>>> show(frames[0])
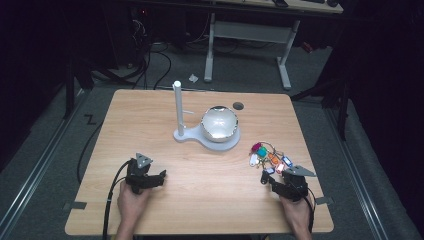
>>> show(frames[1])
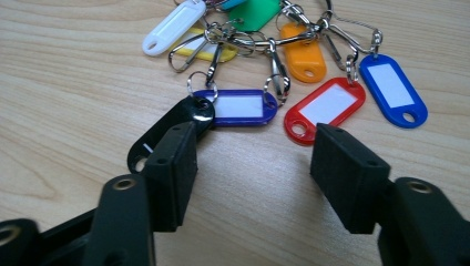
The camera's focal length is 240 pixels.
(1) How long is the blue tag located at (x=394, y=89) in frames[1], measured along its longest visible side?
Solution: roughly 0.048 m
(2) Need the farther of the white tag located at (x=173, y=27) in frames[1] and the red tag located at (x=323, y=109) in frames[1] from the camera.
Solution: the white tag
